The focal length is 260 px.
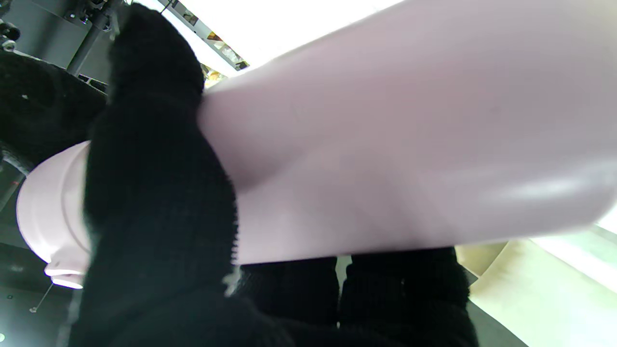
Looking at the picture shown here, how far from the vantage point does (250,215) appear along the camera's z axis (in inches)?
3.26

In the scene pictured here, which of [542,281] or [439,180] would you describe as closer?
[439,180]

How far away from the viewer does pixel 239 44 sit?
0.705 meters

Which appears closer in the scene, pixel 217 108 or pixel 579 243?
pixel 217 108

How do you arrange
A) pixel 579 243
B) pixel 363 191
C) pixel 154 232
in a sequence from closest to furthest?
pixel 154 232 < pixel 363 191 < pixel 579 243

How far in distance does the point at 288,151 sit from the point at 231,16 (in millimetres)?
583

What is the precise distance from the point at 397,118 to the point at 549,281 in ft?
1.770

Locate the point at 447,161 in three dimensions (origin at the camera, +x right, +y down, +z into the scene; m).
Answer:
(0.035, -0.006, 0.064)

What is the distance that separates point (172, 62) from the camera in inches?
2.64

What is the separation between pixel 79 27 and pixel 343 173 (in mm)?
1213

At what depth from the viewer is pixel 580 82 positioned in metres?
0.053

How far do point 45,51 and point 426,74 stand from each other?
4.004 feet

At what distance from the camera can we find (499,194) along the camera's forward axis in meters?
0.064

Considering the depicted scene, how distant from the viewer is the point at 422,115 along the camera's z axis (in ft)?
0.207

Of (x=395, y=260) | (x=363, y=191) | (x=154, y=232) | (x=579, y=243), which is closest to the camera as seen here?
(x=154, y=232)

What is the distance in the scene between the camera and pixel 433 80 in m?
0.061

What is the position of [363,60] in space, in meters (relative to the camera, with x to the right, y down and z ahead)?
(0.015, -0.030, 0.065)

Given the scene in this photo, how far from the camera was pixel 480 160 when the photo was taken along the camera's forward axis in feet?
0.203

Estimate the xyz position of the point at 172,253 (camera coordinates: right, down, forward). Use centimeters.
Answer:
(-2.4, 1.3, 4.8)

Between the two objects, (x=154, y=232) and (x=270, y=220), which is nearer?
(x=154, y=232)

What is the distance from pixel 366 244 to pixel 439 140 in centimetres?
3.7

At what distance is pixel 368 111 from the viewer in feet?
0.216

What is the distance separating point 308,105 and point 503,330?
0.560m
